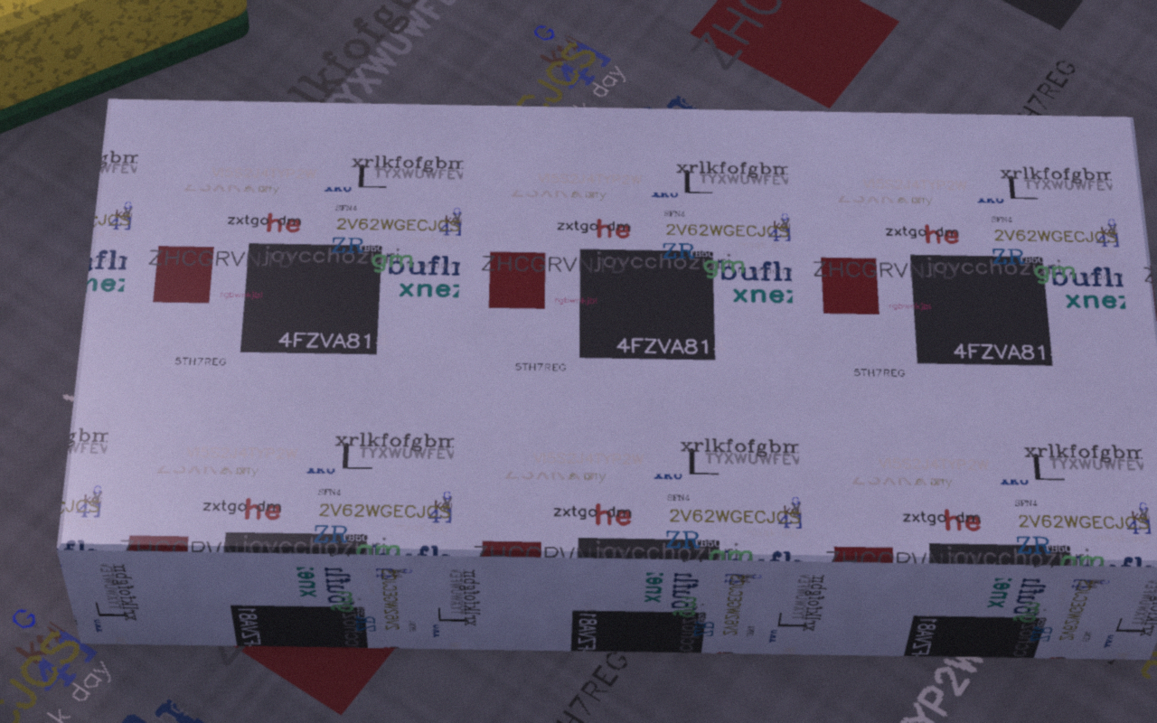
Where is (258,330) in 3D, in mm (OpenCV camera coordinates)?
(-55, -5, 514)

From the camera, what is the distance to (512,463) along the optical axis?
0.50 meters

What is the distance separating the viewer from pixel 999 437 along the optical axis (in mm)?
505

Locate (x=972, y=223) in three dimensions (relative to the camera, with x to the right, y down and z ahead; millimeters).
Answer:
(70, -24, 529)

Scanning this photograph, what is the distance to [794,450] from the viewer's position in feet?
1.65

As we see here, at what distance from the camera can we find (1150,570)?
0.49m

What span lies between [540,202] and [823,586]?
8.7cm

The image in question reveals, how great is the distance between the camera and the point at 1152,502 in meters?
0.50

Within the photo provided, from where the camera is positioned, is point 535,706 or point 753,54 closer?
point 535,706

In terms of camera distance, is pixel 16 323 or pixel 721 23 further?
pixel 721 23

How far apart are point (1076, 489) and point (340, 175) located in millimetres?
141

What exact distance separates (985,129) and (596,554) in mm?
113

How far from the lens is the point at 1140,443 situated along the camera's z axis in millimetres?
505

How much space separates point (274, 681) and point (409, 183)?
9.1 centimetres

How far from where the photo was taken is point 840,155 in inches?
21.13

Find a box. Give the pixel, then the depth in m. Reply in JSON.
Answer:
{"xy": [616, 382], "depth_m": 0.510}

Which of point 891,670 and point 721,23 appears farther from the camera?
point 721,23

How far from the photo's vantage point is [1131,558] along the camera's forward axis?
0.49m
